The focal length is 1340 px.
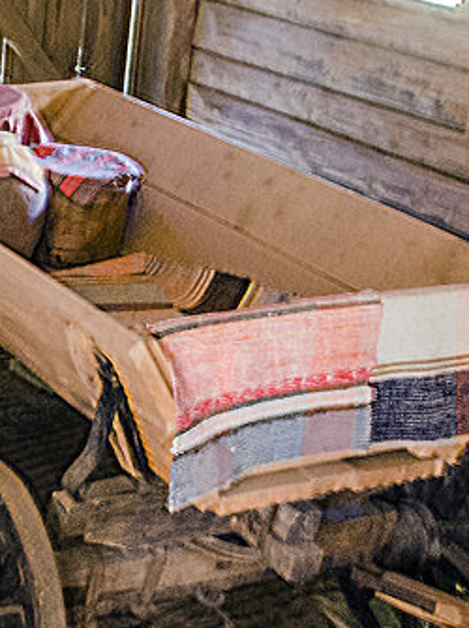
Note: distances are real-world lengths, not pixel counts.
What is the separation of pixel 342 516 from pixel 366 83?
9.81 feet

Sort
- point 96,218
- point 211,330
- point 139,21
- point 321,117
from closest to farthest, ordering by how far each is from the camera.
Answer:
point 211,330 → point 96,218 → point 321,117 → point 139,21

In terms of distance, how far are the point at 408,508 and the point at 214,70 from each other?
397 centimetres

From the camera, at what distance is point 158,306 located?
494cm

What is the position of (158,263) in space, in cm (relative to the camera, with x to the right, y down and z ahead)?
(-30, -20, 530)

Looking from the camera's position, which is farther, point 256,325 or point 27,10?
point 27,10

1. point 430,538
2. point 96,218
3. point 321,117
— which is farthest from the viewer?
point 321,117

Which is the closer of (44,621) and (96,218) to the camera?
(44,621)

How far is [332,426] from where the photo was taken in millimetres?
3561

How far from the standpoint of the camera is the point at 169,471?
3295 millimetres

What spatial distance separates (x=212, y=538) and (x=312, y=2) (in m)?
3.64

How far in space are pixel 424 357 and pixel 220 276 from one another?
142 centimetres

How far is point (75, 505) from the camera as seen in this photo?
369 cm

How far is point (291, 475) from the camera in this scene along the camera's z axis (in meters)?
3.64

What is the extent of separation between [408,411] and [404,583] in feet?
2.18

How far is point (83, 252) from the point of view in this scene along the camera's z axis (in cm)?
525

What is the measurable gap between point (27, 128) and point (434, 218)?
1.88 metres

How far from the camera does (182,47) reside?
7.69 m

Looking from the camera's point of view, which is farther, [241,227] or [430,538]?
[241,227]

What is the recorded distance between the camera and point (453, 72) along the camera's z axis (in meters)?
6.02

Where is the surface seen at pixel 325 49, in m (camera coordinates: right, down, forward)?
(0.45, -1.32, 6.74)

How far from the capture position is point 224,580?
4046 millimetres

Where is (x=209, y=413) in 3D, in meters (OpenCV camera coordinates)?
(-0.06, 0.24, 3.29)
